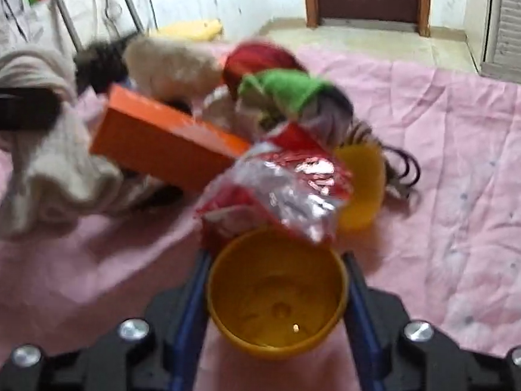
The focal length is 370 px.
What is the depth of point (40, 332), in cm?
13.4
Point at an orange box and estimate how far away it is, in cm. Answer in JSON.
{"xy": [141, 134], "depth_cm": 13.7}
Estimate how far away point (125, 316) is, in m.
0.141
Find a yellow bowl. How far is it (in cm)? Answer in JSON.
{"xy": [276, 293], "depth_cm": 11.8}
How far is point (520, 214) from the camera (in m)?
0.158
